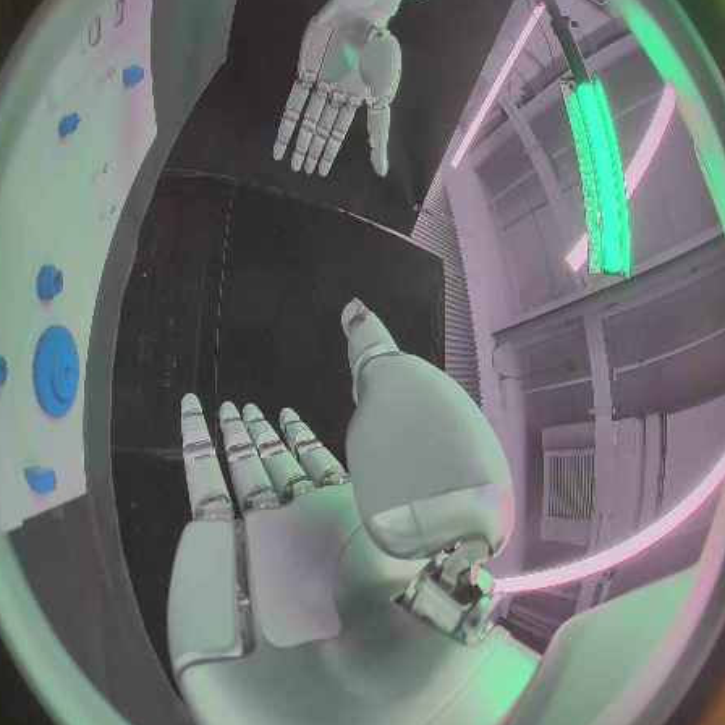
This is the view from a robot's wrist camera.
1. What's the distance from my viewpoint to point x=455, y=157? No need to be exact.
1.76m from the camera.
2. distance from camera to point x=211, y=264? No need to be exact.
Depth: 0.64m.
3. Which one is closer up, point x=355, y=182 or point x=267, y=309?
Point x=267, y=309 is nearer the lens.
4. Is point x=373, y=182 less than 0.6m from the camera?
No
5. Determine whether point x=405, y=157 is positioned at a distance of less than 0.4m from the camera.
No
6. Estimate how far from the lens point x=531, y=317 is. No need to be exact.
I'd estimate 1.61m.
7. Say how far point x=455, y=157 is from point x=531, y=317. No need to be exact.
approx 1.49m
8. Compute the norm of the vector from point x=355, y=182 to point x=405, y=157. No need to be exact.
Best guess: 0.29m.
